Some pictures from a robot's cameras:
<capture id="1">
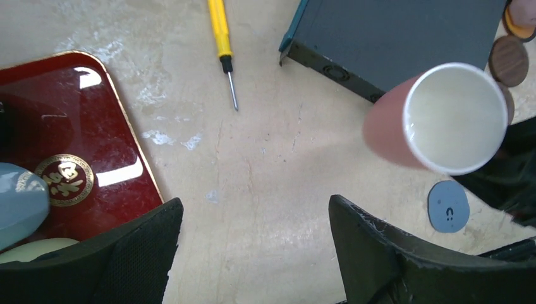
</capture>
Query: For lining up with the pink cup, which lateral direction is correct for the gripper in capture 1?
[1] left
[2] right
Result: [2]
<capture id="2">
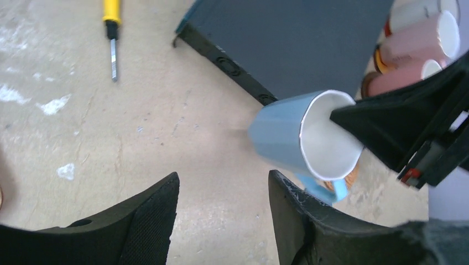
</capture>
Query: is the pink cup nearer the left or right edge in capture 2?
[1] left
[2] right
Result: [2]
